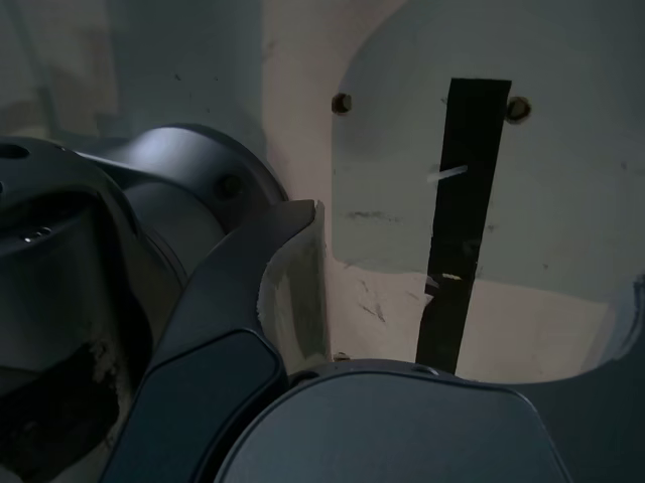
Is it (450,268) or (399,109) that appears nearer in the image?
(399,109)

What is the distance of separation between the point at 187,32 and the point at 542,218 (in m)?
0.17

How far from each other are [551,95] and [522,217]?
0.05m

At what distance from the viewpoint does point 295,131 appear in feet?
0.56

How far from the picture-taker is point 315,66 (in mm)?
156

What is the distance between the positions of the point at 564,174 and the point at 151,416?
0.15 metres

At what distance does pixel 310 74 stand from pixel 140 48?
8.4cm

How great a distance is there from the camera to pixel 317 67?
156 millimetres

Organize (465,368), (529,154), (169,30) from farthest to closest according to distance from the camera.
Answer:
(465,368)
(169,30)
(529,154)

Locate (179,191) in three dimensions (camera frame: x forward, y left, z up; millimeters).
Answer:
(178, 63, 23)

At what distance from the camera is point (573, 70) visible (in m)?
0.13

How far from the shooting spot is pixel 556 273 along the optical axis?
0.16 meters

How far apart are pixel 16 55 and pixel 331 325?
21.9cm

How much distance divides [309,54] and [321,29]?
10mm

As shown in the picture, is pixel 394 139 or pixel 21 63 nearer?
pixel 394 139

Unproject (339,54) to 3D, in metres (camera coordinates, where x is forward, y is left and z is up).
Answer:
(0.151, -0.008, 0.072)

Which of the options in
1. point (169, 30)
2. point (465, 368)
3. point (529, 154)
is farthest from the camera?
point (465, 368)

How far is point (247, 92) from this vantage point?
0.17 m

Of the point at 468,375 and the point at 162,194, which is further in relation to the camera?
the point at 468,375

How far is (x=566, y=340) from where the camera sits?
0.17m

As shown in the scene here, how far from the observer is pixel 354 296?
0.20 meters

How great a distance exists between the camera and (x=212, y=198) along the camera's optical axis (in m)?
0.18

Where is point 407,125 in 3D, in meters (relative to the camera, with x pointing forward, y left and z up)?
(0.155, -0.035, 0.046)
